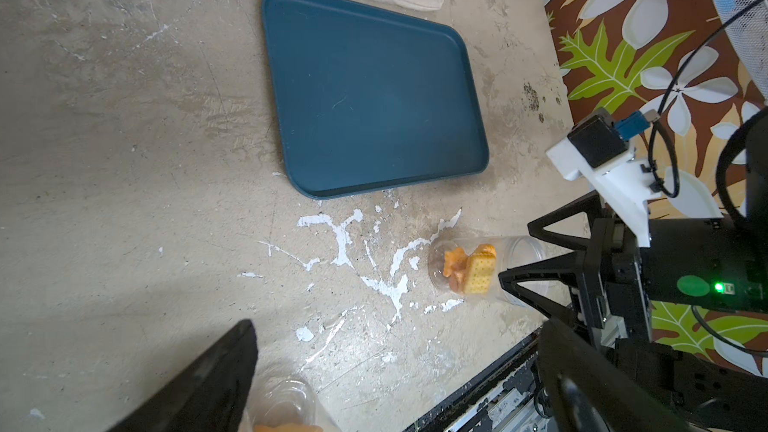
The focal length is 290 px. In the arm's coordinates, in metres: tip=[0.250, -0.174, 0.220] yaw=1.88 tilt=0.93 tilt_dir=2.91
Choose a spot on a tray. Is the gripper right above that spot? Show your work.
Tray: at (376, 99)
Going straight down, the gripper lands at: (268, 292)
Offset right in the picture ≈ 0.099 m
Offset up in the picture ≈ 0.207 m
Picture right, in the arm's axes = (cos(yaw), sin(yaw)) = (cos(1.88), sin(1.88)) = (-0.304, 0.953)
Picture up, in the arm's axes = (-sin(yaw), cos(yaw)) = (-0.953, -0.304)
Move = offset right * picture right + offset up * picture up = 0.099 * (-0.304, 0.953) + 0.207 * (-0.953, -0.304) = (-0.227, 0.031) m
New position = tip + move = (0.250, -0.174) + (-0.227, 0.031) = (0.023, -0.143) m
Distance to move = sqrt((-0.227)^2 + 0.031^2) = 0.229 m
Lined up (within 0.02 m)? 0.229 >= 0.02, so no
